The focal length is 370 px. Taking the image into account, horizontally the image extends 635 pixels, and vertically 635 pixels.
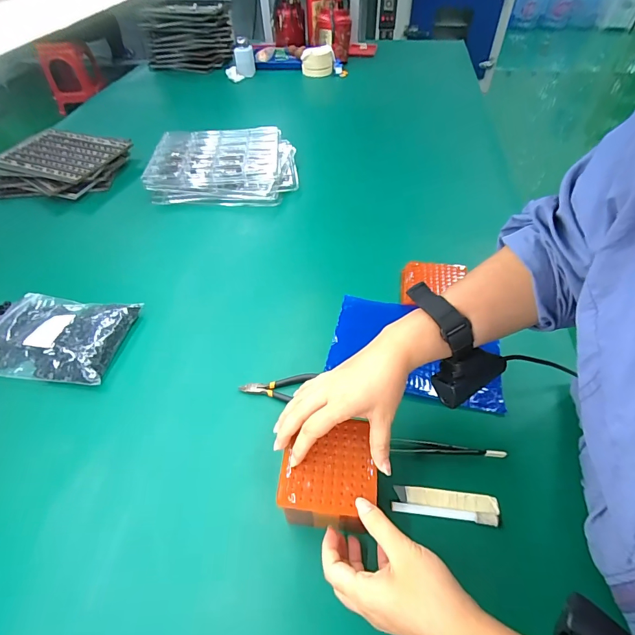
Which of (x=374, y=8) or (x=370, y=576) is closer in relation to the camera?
(x=370, y=576)

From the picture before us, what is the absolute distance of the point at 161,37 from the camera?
1123 mm

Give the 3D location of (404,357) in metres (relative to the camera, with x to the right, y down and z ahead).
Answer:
(0.080, 0.036, 0.338)

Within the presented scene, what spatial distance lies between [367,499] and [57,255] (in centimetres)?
74.8

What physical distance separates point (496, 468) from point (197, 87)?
4.244ft

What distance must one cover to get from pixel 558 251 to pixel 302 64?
1.148 m

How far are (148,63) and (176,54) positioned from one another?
9.7 cm

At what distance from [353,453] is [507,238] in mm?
257

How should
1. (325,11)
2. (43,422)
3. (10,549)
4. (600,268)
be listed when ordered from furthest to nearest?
1. (325,11)
2. (43,422)
3. (10,549)
4. (600,268)

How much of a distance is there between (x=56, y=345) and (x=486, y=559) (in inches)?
21.96

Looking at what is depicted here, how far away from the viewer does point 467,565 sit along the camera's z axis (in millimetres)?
345

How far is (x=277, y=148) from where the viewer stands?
31.00 inches

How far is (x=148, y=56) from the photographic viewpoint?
1.156 m

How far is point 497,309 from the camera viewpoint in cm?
33.9

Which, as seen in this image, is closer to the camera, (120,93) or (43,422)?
(43,422)

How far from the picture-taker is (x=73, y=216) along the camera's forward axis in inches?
28.66

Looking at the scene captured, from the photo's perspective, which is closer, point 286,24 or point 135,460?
point 135,460

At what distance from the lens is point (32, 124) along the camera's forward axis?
3.962 ft

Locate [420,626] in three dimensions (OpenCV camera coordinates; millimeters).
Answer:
(70, 210, 255)

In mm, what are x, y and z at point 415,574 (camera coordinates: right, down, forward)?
(70, 185, 269)

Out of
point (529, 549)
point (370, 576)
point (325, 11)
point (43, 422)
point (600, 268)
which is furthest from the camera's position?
point (325, 11)

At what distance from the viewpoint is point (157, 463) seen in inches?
18.33

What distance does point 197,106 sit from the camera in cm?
117.6
